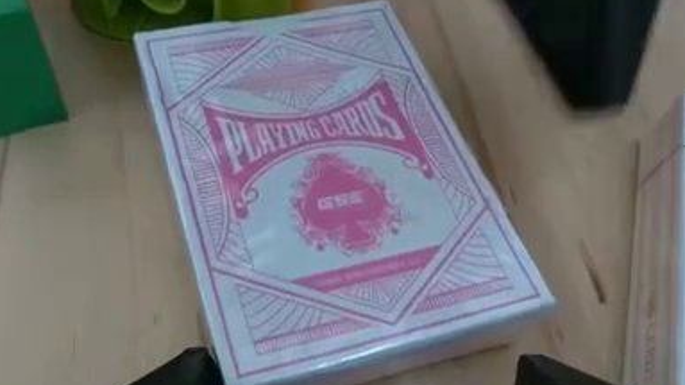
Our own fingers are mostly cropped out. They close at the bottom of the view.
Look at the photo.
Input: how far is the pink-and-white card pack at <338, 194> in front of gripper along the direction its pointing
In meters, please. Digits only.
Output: 0.021
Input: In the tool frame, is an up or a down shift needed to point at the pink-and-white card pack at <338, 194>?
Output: up
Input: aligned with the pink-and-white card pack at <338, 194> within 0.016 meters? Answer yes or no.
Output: no
